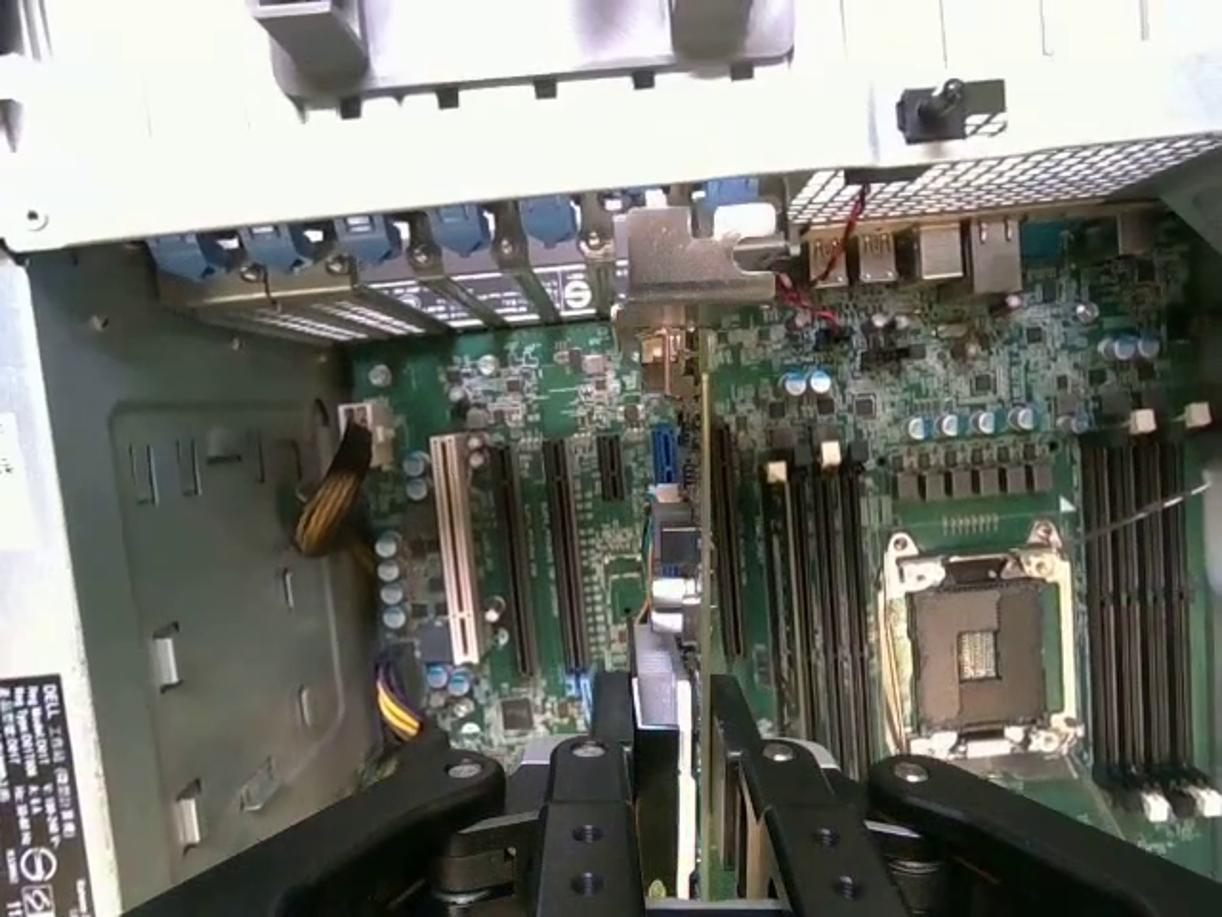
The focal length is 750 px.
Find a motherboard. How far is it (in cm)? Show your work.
Location: (930, 486)
Endpoints: (376, 566), (1202, 545)
Span in pixels = √((1202 - 376)² + (566 - 545)²) = 826 px
Physical span ≈ 31.8 cm
Depth = focal length · physical span / span in pixels = 750 · 31.8 / 826 = 28.9 cm
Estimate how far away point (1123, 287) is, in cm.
28.2
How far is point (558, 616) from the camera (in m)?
0.292
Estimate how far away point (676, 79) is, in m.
0.299
